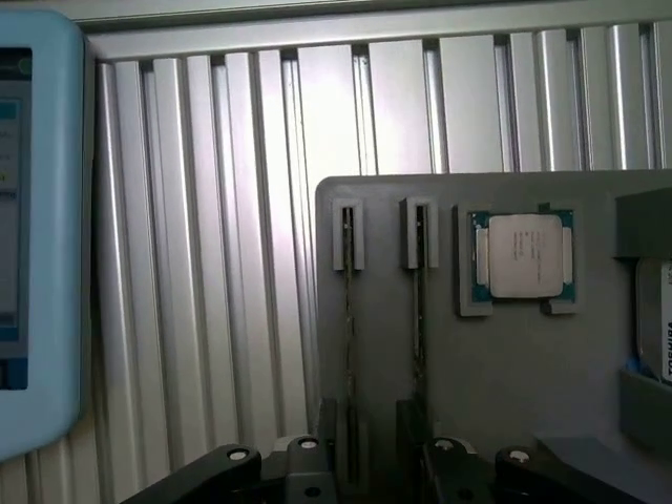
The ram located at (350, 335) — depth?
21.8 cm.

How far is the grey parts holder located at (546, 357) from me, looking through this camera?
22.1 cm.

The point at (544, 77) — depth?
23.1 cm.

